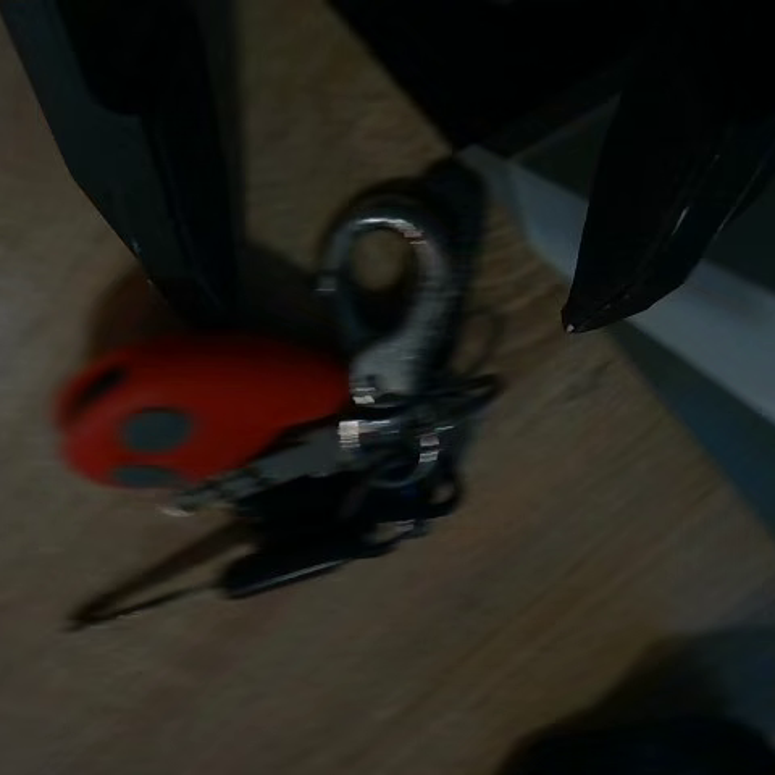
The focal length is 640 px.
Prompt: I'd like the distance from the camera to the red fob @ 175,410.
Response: About 99mm.

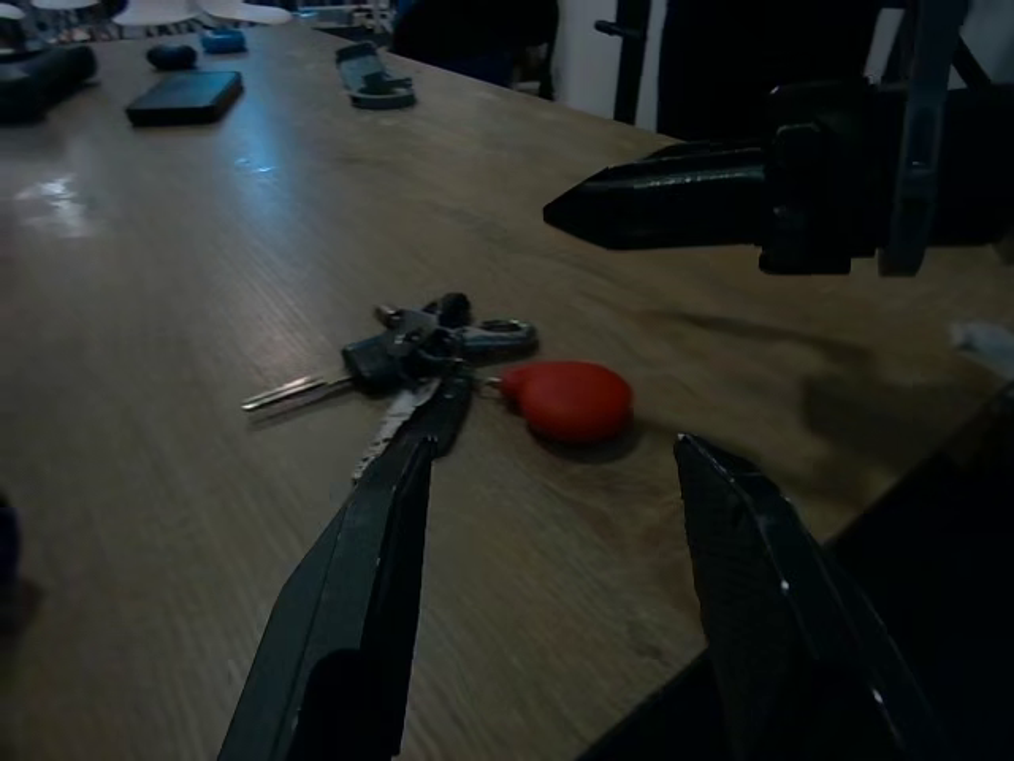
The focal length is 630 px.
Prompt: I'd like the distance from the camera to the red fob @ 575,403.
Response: About 230mm.

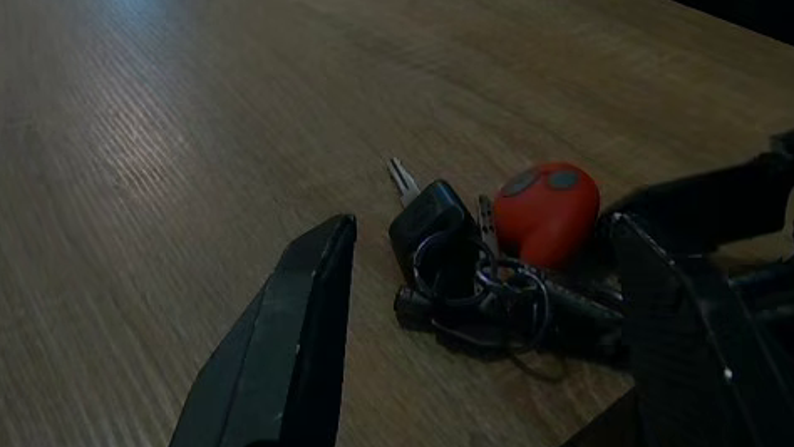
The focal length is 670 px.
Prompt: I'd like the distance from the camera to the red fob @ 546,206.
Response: About 245mm.

